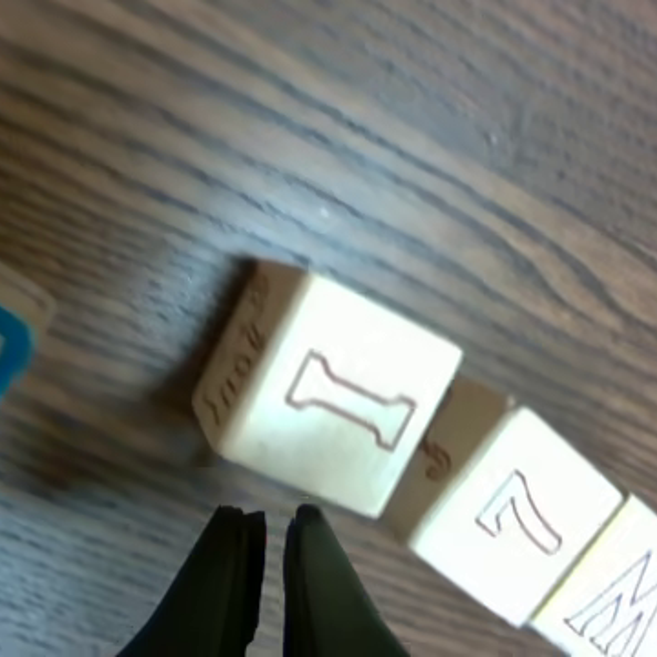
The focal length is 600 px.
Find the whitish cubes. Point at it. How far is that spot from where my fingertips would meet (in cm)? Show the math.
Where the fingertips would meet: pixel (246, 539), depth ≈ 9.5 cm
Whitish cubes: pixel (469, 500), depth ≈ 9.5 cm
Ahead = object depth - fingertip depth = 9.5 - 9.5 = 0.0 cm
Right of the fingertips ≈ 3.6 cm
Down from the fingertips ≈ -0.6 cm
Distance = sqrt(ahead^2 + right^2 + down^2) = sqrt(0.0^2 + 3.6^2 + (-0.6)^2) = 3.6 cm
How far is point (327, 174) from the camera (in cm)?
11.3
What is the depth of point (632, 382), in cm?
13.6
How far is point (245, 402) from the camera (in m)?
0.089
